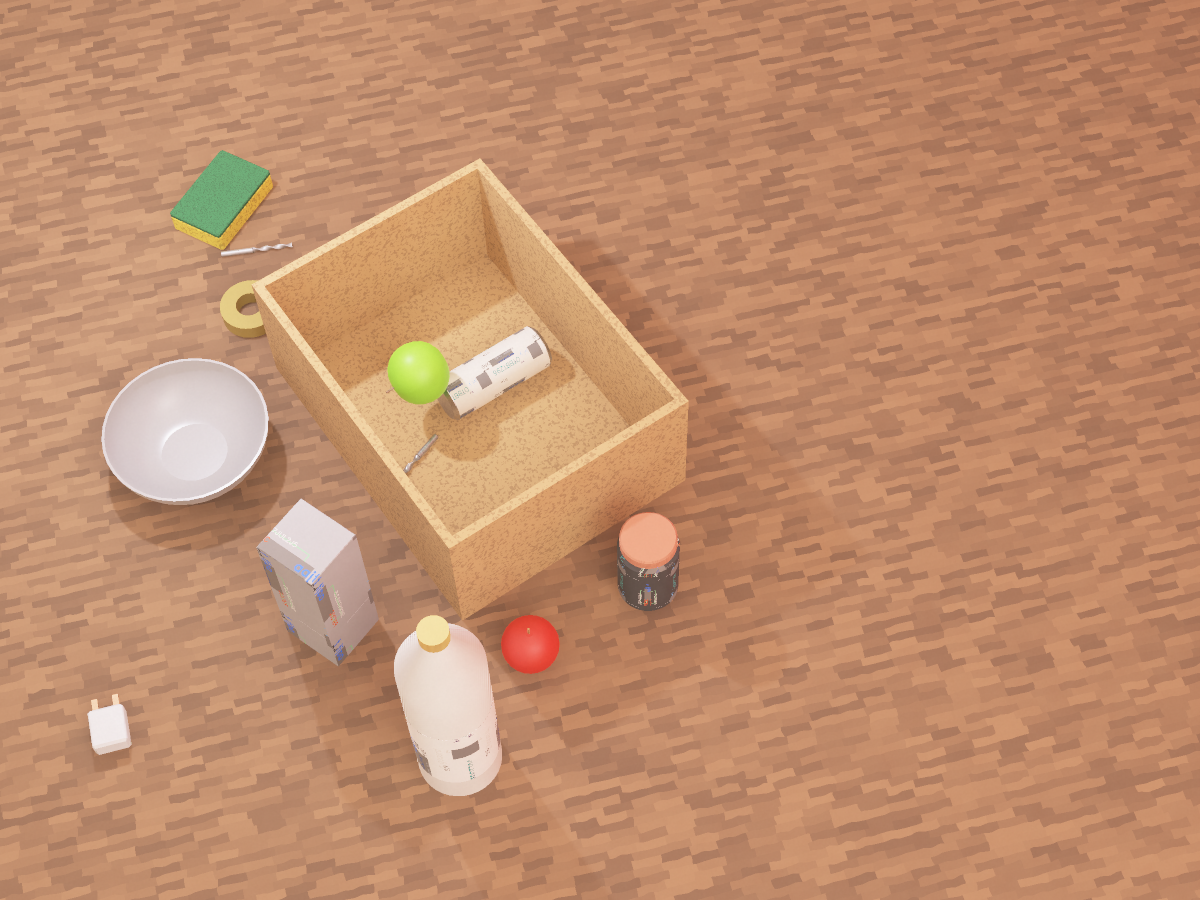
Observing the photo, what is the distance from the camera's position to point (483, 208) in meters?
2.244

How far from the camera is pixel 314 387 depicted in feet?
6.922

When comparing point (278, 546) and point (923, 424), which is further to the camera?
point (923, 424)

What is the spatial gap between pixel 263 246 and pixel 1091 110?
1049 mm

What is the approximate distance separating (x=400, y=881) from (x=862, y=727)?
504 mm

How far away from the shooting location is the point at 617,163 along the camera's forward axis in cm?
240.0

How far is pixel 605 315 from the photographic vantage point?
2080 mm

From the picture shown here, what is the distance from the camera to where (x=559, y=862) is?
6.397 feet

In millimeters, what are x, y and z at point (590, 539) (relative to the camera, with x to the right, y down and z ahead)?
(-11, 99, 2134)

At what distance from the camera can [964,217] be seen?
7.706 feet

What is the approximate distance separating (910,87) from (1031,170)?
194 mm

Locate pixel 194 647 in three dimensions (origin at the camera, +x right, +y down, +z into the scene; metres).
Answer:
(-0.438, 0.213, 2.077)

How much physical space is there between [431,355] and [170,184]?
49.5cm

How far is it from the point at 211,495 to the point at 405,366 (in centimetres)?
25.5

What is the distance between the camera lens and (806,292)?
2297 millimetres

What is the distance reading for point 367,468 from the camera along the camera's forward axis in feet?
6.869

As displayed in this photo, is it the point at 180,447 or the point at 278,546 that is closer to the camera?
the point at 278,546

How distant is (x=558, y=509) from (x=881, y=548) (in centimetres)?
37.0

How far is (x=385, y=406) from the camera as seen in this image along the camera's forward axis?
2.223m

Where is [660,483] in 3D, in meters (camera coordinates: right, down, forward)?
(0.067, 0.037, 2.136)
